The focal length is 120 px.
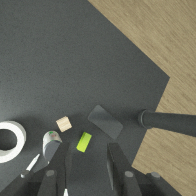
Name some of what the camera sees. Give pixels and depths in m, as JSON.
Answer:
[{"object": "block", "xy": [64, 124], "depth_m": 0.391}, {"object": "can", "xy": [50, 144], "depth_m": 0.281}, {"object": "phone", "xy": [105, 122], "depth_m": 0.488}]

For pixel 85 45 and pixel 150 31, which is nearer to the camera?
pixel 85 45

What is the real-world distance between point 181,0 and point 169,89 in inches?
59.68

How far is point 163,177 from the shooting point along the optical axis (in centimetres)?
166.2

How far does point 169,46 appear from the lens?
189.3cm

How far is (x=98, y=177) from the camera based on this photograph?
1.538ft

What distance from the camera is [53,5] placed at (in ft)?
1.45

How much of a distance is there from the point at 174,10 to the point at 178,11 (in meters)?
0.11

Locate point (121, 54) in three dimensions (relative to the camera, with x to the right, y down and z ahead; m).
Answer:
(0.102, -0.195, 0.555)

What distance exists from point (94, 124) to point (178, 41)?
218.1cm

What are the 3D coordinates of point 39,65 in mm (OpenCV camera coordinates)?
(-208, -116, 405)

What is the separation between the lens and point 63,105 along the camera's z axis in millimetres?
430

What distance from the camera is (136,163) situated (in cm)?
150.0

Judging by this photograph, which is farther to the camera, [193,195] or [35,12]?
[193,195]

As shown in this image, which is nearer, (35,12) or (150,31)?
(35,12)

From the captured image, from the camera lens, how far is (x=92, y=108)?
0.48 meters

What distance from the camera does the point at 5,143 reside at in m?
0.35

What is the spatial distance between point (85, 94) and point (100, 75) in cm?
10.5
